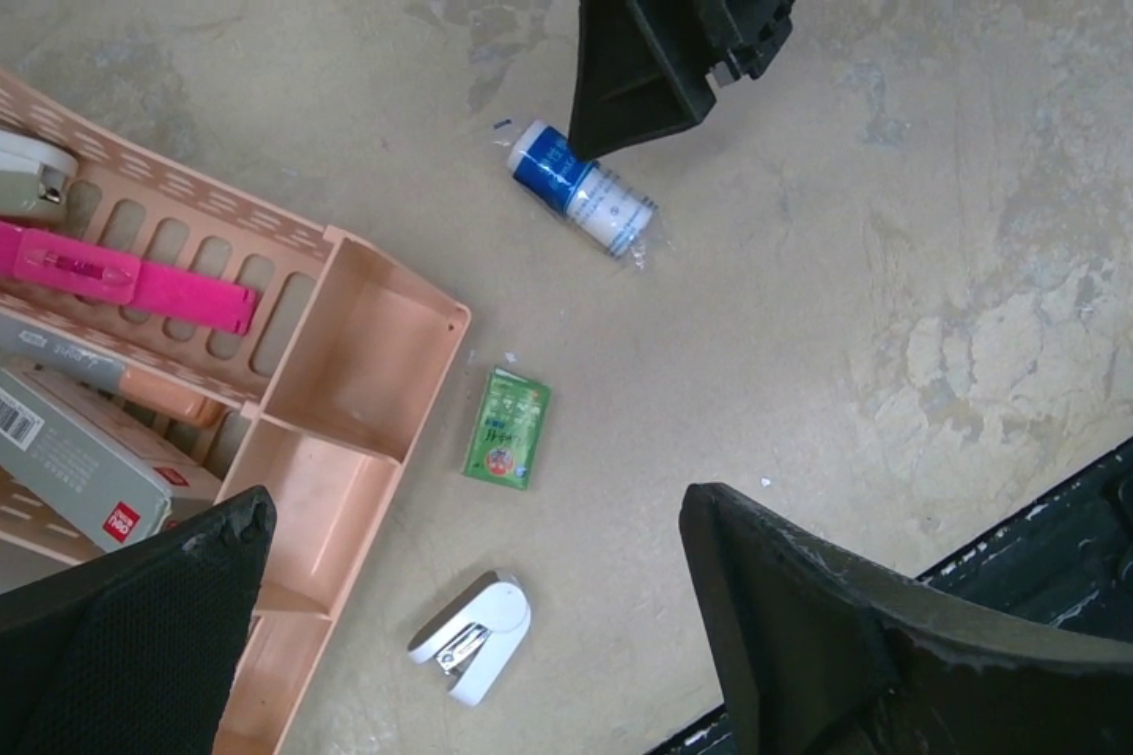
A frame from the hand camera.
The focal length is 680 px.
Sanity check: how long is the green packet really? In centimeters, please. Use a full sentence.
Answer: Judging from the image, the green packet is about 5.7 centimetres long.
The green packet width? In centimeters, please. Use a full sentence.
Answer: Measured across, the green packet comes to 3.3 centimetres.
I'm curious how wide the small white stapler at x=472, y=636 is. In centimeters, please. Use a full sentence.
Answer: To fit around the small white stapler at x=472, y=636, the fingers should spread 5.8 centimetres.
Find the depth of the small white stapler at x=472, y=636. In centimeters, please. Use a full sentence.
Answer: The small white stapler at x=472, y=636 appears at a camera distance of 34.4 centimetres.
